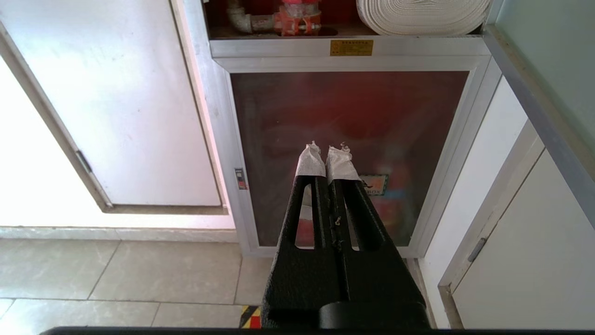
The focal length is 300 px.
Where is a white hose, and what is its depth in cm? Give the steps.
Position in the image: (447, 17)
Opposite edges: (360, 17), (485, 17)
Size in the image = 485 - 360 = 125 px
True size ~ 25.3 cm
Depth = focal length * true size / size in the image = 300 * 25.3 / 125 = 60.7 cm
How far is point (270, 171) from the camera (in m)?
0.884
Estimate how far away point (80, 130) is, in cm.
107.6
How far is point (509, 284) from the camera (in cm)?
66.3
